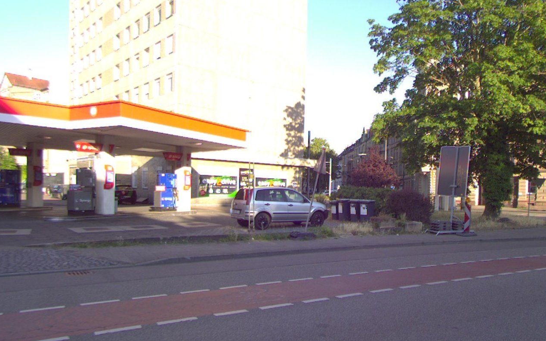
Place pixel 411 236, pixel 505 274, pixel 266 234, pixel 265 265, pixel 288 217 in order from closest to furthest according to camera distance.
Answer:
pixel 505 274 → pixel 265 265 → pixel 266 234 → pixel 411 236 → pixel 288 217

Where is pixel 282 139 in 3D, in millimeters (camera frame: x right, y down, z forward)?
(946, -2661, 38084)

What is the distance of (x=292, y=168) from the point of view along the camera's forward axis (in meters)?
38.8

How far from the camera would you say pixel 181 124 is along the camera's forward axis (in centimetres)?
1920

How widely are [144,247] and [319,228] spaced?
20.7 ft

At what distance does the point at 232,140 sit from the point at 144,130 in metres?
4.98

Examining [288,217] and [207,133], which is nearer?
[288,217]

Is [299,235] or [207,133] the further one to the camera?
[207,133]

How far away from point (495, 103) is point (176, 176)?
1627 centimetres

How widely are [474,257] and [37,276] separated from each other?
32.8 feet

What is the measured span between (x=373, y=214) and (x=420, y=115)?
876 cm

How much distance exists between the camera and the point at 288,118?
38.5m

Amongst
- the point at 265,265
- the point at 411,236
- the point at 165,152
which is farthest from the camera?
the point at 165,152

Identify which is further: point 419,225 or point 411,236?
point 419,225

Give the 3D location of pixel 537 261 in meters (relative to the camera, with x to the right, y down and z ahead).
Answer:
(6.54, 2.15, 9.96)

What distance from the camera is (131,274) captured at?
337 inches

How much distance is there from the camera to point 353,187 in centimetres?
2272

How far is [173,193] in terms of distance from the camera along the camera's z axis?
23.3 metres

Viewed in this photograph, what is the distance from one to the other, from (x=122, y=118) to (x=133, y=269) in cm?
891

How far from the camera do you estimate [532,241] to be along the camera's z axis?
15.1 meters

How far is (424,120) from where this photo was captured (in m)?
21.9

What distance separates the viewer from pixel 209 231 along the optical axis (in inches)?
580

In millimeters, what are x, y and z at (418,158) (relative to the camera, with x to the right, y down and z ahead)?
(9828, -828, 28100)
